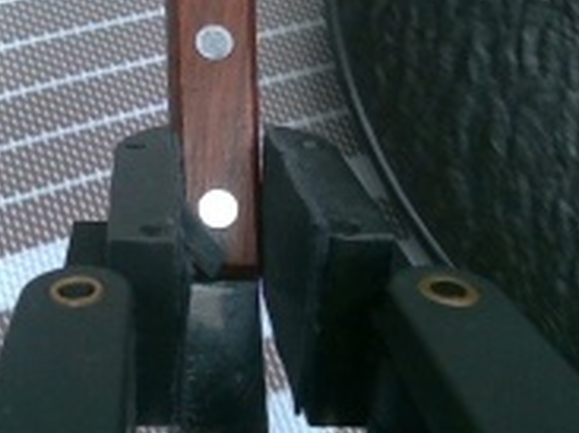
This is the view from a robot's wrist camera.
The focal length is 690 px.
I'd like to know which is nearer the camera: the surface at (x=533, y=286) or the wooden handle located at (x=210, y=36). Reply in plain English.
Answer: Of the surface at (x=533, y=286) and the wooden handle located at (x=210, y=36), nearest the camera position is the wooden handle located at (x=210, y=36).
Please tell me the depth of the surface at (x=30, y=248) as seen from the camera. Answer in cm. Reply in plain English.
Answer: From where the picture was taken, the surface at (x=30, y=248) is about 14.2 centimeters away.
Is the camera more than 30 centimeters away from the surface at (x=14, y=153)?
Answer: no
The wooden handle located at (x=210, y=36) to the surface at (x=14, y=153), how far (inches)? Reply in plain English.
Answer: Between the wooden handle located at (x=210, y=36) and the surface at (x=14, y=153), the distance is 2.9 inches.
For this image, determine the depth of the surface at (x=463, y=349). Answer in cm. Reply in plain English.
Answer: The estimated depth of the surface at (x=463, y=349) from the camera is 6.9 centimeters.
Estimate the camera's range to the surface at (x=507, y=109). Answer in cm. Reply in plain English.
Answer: In this image, the depth of the surface at (x=507, y=109) is roughly 17.5 centimeters.
